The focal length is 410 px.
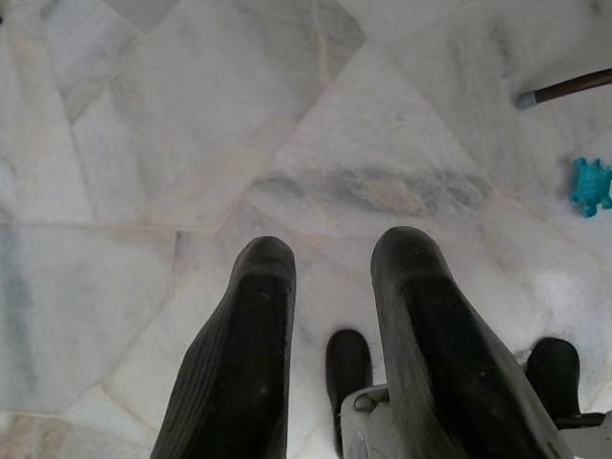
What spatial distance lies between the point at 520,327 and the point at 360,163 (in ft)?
1.128

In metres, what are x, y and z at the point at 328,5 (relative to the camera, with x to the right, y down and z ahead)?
(0.038, -0.382, 0.692)

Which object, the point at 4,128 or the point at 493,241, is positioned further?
the point at 4,128

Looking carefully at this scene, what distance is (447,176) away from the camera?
2.088 ft

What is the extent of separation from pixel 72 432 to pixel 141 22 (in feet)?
2.259

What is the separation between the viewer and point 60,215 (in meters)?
0.677

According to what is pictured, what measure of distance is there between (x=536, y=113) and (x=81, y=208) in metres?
0.755

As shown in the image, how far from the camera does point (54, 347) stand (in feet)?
2.124

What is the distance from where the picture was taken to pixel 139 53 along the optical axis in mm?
705

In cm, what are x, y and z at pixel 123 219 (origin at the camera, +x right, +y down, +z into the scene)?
(-29.8, -1.6, 66.5)

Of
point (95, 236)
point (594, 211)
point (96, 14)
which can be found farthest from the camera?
point (96, 14)

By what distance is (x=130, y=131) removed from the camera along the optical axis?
685 mm

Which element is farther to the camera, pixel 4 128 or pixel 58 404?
pixel 4 128

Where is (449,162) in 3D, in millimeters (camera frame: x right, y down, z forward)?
(224, -104, 639)

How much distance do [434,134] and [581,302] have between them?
0.333 m

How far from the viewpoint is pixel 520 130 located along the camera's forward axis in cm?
63.9

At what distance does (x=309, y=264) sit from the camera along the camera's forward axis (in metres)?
0.632

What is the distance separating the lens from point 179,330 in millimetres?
634

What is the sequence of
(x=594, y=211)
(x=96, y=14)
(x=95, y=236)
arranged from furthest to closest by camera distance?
(x=96, y=14), (x=95, y=236), (x=594, y=211)

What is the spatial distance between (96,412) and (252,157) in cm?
46.7

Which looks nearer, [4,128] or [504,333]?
[504,333]

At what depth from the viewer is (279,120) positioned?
0.666 metres

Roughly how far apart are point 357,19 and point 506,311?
1.728 ft
